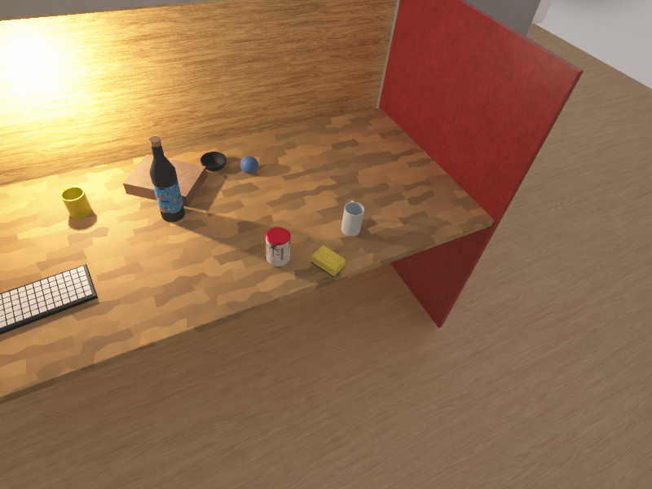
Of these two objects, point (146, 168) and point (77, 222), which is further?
point (146, 168)

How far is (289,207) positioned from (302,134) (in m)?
0.449

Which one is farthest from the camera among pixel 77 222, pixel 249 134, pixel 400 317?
pixel 400 317

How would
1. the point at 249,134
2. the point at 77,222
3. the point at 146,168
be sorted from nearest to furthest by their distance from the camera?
1. the point at 77,222
2. the point at 146,168
3. the point at 249,134

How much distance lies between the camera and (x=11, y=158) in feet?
4.846

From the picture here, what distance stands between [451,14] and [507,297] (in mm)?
1449

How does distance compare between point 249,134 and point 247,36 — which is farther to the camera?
point 249,134

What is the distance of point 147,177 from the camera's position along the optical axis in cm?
149.2

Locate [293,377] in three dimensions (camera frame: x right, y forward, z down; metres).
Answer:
(-0.142, 1.891, 0.586)

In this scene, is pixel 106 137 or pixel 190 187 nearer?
pixel 190 187

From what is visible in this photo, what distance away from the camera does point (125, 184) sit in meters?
1.465

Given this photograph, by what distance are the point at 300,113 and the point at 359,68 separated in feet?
1.067

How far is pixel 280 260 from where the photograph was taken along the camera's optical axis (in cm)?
131.9

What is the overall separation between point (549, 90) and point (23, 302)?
1583 mm

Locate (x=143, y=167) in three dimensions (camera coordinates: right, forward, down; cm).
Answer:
(-64.8, 152.4, -27.3)

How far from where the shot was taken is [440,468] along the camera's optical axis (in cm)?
169.7

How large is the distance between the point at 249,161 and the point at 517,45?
3.101ft

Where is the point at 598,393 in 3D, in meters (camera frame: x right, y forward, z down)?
(1.248, 1.970, 0.681)

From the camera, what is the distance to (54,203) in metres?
1.440

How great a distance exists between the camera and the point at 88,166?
1.626 m

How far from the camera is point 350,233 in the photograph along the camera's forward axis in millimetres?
1448

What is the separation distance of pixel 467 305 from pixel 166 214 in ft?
5.116

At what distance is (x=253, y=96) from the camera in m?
1.739
